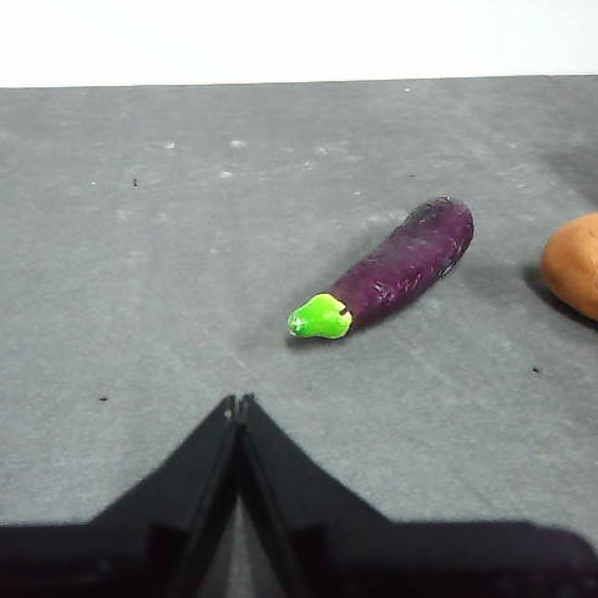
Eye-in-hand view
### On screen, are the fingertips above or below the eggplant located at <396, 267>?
below

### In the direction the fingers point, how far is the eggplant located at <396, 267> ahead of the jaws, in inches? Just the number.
7

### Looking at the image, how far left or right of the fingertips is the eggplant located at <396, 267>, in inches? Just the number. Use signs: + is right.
3

